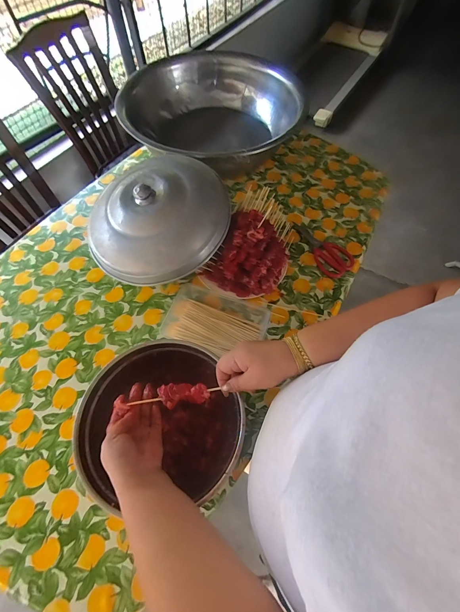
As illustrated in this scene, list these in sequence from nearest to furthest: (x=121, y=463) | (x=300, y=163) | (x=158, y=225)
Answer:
(x=121, y=463), (x=158, y=225), (x=300, y=163)

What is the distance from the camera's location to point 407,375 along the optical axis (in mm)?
203

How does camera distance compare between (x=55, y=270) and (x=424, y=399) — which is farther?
(x=55, y=270)

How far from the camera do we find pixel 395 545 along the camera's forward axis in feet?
0.482

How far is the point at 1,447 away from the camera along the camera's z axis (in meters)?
0.572

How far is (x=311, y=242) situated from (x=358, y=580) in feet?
2.548

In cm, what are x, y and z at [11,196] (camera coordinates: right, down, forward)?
(-91.1, -45.9, 116.9)

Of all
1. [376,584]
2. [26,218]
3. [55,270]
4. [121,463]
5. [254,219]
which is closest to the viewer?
[376,584]

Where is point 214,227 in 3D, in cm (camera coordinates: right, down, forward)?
(-3.6, -18.1, 64.7)

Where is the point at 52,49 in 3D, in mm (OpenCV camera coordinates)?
(-707, -1022, 1113)

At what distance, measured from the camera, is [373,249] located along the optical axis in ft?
5.865

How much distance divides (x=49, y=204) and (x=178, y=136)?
0.694 m

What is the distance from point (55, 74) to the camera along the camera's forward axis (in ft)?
3.799

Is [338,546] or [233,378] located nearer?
[338,546]

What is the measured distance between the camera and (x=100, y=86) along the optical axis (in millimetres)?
1354

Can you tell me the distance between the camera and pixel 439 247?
1.864 metres

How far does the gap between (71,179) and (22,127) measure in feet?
0.892

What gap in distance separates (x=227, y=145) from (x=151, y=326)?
0.839 metres

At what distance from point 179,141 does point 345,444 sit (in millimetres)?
1162

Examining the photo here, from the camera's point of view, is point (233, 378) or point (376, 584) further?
point (233, 378)

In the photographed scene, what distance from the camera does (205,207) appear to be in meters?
0.637

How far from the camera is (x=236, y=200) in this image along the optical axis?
91.7cm

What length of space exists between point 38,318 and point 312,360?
682 millimetres
